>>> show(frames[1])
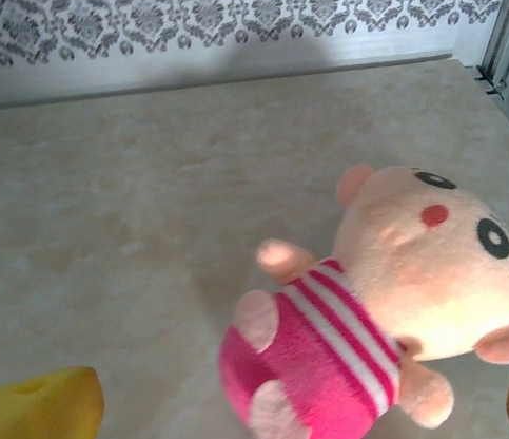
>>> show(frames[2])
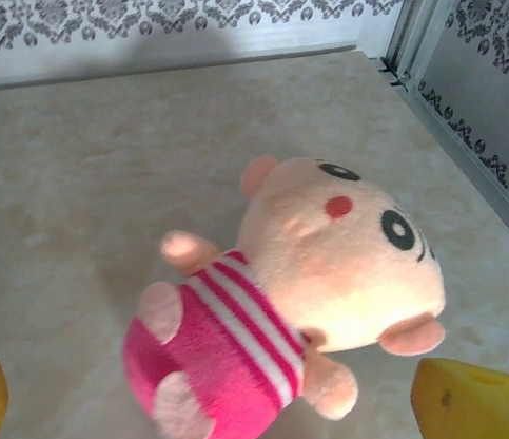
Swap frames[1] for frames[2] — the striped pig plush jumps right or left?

Left

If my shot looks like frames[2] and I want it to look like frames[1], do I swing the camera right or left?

Left

